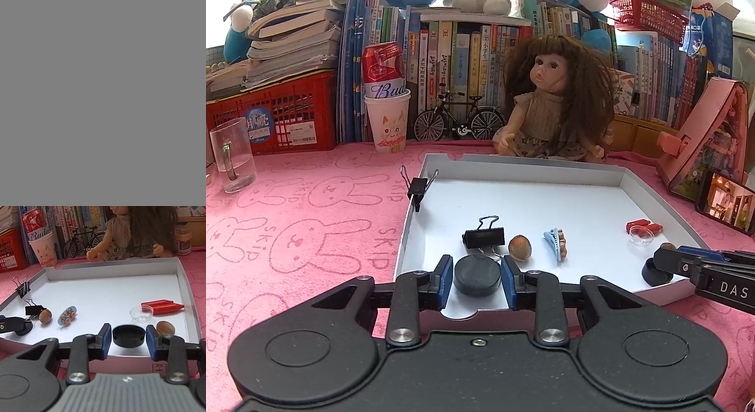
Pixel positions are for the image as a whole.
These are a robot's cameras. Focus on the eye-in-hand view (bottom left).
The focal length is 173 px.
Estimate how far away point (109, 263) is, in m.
0.345
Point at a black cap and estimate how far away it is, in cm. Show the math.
Location: (128, 336)
Endpoints: (129, 324), (129, 348)
Apparent span = 348 - 324 = 24 px
Physical span: about 2.3 cm
Distance from the camera = focal length * physical span / apparent span = 173 * 2.3 / 24 = 16.6 cm
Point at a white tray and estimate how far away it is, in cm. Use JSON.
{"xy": [183, 278], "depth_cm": 25.5}
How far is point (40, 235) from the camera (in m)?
0.431
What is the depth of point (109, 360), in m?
0.140
